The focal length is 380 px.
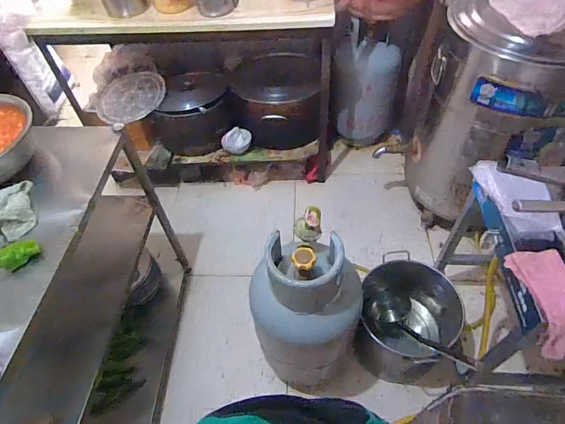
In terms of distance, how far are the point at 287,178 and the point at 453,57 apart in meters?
0.88

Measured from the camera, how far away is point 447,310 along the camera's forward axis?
1.23 metres

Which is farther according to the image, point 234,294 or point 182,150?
point 182,150

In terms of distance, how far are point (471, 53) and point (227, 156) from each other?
1.04m

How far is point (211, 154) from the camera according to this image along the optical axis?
1.71 metres

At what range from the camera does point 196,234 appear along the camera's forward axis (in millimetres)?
1644

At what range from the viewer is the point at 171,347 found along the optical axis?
4.464ft

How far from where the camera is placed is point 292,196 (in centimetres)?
174.7

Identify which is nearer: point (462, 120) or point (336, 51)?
point (462, 120)

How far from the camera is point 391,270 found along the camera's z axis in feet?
4.28

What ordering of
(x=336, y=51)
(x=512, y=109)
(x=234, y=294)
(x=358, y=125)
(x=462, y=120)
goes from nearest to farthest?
(x=512, y=109), (x=462, y=120), (x=234, y=294), (x=336, y=51), (x=358, y=125)

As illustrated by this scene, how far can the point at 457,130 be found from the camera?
1308mm

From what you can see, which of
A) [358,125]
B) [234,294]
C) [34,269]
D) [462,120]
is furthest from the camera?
[358,125]

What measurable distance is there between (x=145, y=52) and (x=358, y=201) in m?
1.21

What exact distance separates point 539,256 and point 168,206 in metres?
1.42

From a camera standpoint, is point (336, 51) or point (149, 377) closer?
point (149, 377)

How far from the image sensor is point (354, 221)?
1.63m

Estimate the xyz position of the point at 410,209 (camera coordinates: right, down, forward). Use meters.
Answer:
(0.567, -0.011, 1.659)

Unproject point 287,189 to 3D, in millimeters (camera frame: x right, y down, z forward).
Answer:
(26, -105, 1769)

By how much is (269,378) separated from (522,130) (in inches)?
43.46

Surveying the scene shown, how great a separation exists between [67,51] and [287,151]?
62.40 inches

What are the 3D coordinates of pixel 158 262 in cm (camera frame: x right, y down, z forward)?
(-46.5, 18.8, 141.0)

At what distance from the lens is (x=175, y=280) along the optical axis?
144.4 cm
